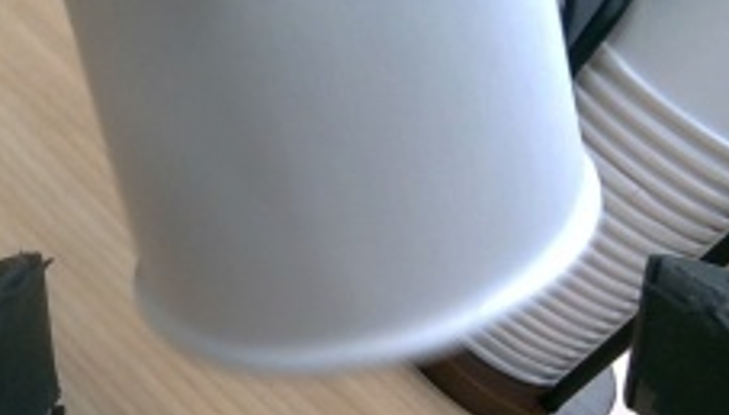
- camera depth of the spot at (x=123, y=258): 20.1 cm
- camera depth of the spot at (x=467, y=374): 23.0 cm
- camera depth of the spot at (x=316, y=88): 7.9 cm
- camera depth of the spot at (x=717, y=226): 20.7 cm
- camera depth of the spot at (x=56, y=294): 17.6 cm
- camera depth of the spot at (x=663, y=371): 9.0 cm
